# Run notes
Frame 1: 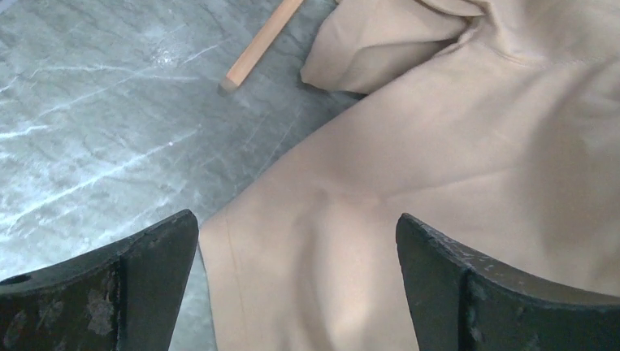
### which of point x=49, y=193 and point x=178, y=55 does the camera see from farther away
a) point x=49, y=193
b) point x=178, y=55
b

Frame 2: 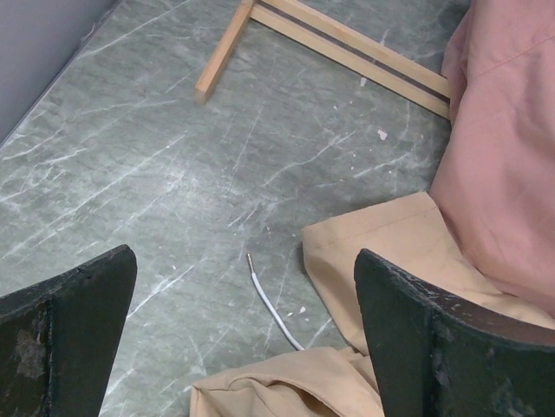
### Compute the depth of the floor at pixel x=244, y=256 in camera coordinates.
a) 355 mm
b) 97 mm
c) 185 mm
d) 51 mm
a

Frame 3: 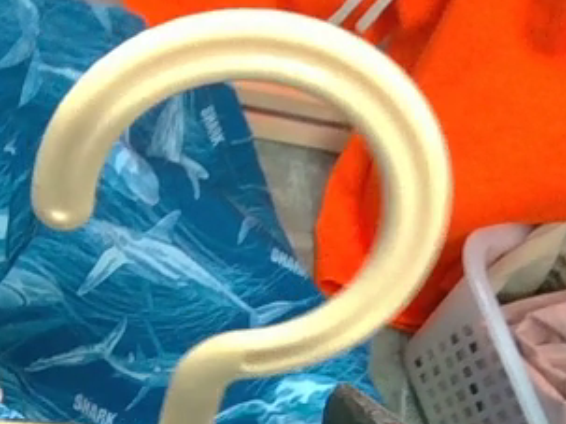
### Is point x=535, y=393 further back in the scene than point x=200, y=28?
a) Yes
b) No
a

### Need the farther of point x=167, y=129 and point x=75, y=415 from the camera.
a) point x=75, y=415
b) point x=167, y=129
b

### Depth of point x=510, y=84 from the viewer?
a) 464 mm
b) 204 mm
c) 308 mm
a

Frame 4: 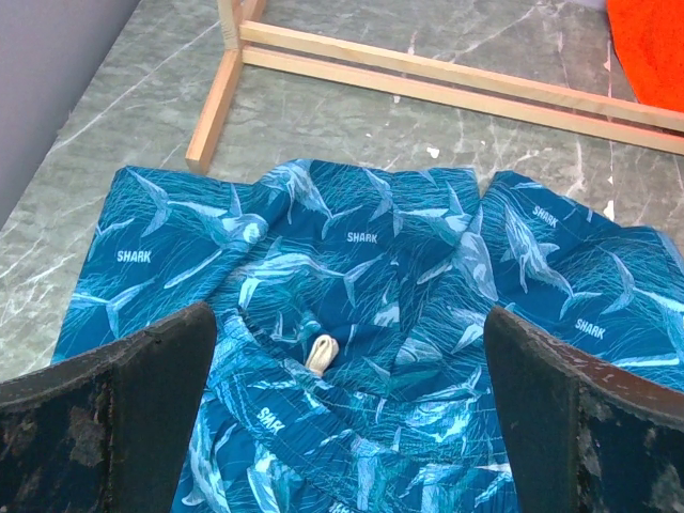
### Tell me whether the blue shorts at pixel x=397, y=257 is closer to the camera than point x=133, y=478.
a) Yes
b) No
b

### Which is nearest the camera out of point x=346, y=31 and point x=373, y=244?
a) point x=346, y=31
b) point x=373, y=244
b

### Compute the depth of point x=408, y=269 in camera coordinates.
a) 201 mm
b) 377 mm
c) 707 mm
b

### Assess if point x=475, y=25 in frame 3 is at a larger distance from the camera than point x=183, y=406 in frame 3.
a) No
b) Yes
b

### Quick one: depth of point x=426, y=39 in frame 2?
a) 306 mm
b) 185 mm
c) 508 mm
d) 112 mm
c

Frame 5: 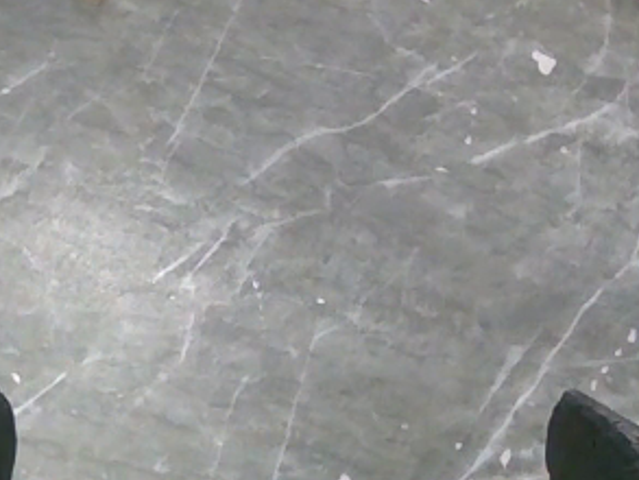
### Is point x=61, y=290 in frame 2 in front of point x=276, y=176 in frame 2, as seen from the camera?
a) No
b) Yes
b

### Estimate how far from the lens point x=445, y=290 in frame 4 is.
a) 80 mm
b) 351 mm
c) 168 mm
b

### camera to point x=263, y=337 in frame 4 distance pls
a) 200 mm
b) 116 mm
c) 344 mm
c

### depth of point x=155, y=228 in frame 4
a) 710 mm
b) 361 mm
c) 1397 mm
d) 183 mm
b

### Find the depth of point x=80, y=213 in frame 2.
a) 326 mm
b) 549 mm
a

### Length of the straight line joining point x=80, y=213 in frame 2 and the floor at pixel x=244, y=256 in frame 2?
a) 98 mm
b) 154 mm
b

